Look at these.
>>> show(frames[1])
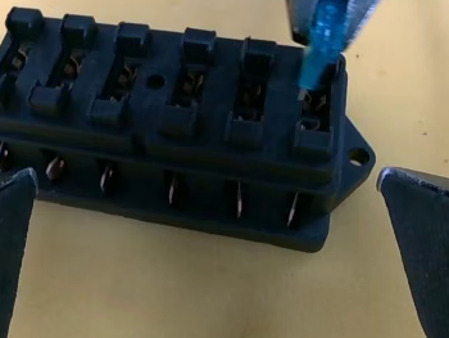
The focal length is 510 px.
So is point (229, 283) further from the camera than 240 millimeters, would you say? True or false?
False
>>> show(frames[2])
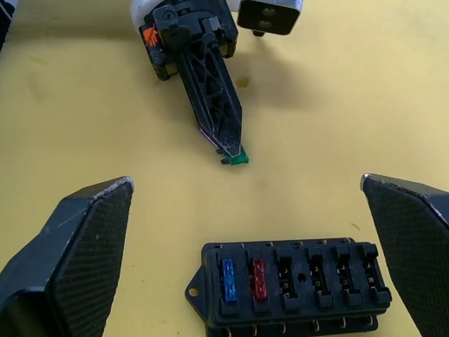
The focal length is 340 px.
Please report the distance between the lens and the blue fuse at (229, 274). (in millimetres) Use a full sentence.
In this image, the depth of the blue fuse at (229, 274) is roughly 172 millimeters.
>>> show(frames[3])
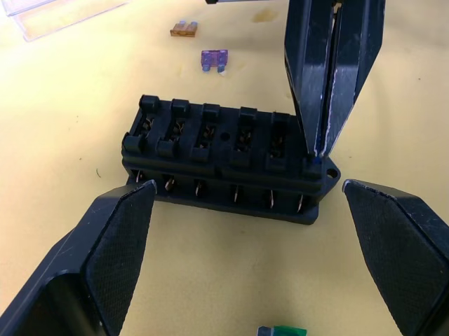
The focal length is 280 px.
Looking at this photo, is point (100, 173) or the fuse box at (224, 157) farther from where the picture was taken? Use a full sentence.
Of point (100, 173) and the fuse box at (224, 157), the one with the larger depth is point (100, 173).
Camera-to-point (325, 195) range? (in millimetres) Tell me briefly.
The z-distance from the camera to point (325, 195) is 149 millimeters.
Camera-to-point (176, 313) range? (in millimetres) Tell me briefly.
The range from the camera to point (176, 313) is 127 millimeters.
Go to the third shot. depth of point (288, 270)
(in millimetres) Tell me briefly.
The range from the camera to point (288, 270) is 130 millimeters.
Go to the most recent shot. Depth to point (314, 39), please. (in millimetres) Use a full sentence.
Relative to the camera, point (314, 39) sits at a depth of 98 millimeters.
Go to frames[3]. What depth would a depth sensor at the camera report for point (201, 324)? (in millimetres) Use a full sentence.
Judging by eye, point (201, 324) is 123 millimeters from the camera.
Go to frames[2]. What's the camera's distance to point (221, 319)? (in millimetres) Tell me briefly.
The camera sees point (221, 319) at a depth of 163 millimeters.
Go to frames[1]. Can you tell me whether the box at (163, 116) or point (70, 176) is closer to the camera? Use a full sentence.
Of the box at (163, 116) and point (70, 176), the camera is closer to the box at (163, 116).
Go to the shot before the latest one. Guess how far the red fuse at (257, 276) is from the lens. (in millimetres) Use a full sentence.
The picture puts the red fuse at (257, 276) at a depth of 173 millimeters.
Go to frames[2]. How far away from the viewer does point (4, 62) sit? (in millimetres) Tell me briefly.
Along the camera's viewing axis, point (4, 62) is 250 millimeters out.
